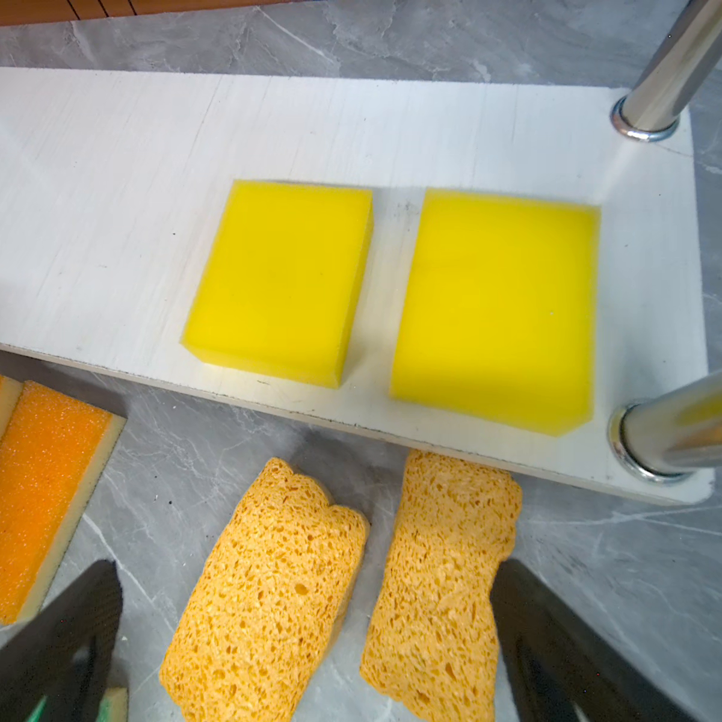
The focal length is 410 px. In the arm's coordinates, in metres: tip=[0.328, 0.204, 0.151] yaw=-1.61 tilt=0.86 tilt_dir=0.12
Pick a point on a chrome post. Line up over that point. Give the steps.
Chrome post: pixel (644, 116)
Going straight down, the gripper lands at: (347, 551)
Error right in the picture ~ 0.157 m
Error up in the picture ~ 0.185 m
Picture right, in the arm's axes = (cos(yaw), sin(yaw)) = (cos(-1.61), sin(-1.61)) = (-0.039, -0.999)
Picture up, in the arm's axes = (-sin(yaw), cos(yaw)) = (0.999, -0.039)
Move = error right * picture right + error up * picture up = 0.157 * (-0.039, -0.999) + 0.185 * (0.999, -0.039) = (0.179, -0.164) m
Goal = tip + move = (0.328, 0.204) + (0.179, -0.164) = (0.507, 0.040) m
Distance to move = sqrt(0.179**2 + (-0.164)**2) = 0.243 m
Already lined up (within 0.02 m)? 0.243 >= 0.02, so no
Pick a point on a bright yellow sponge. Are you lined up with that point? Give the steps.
Bright yellow sponge: pixel (495, 339)
Going straight down, the gripper lands at: (347, 551)
Error right in the picture ~ 0.064 m
Error up in the picture ~ 0.072 m
Picture right, in the arm's axes = (cos(yaw), sin(yaw)) = (cos(-1.61), sin(-1.61)) = (-0.039, -0.999)
Picture up, in the arm's axes = (-sin(yaw), cos(yaw)) = (0.999, -0.039)
Move = error right * picture right + error up * picture up = 0.064 * (-0.039, -0.999) + 0.072 * (0.999, -0.039) = (0.069, -0.067) m
Goal = tip + move = (0.328, 0.204) + (0.069, -0.067) = (0.397, 0.137) m
Distance to move = sqrt(0.069**2 + (-0.067)**2) = 0.096 m
Lined up (within 0.02 m)? 0.096 >= 0.02, so no
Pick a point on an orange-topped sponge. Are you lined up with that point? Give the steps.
Orange-topped sponge: pixel (58, 442)
Going straight down, the gripper lands at: (347, 551)
Error right in the picture ~ -0.177 m
Error up in the picture ~ 0.055 m
Picture right, in the arm's axes = (cos(yaw), sin(yaw)) = (cos(-1.61), sin(-1.61)) = (-0.039, -0.999)
Picture up, in the arm's axes = (-sin(yaw), cos(yaw)) = (0.999, -0.039)
Move = error right * picture right + error up * picture up = -0.177 * (-0.039, -0.999) + 0.055 * (0.999, -0.039) = (0.062, 0.175) m
Goal = tip + move = (0.328, 0.204) + (0.062, 0.175) = (0.390, 0.379) m
Distance to move = sqrt(0.062**2 + 0.175**2) = 0.186 m
Lined up (within 0.02 m)? 0.186 >= 0.02, so no
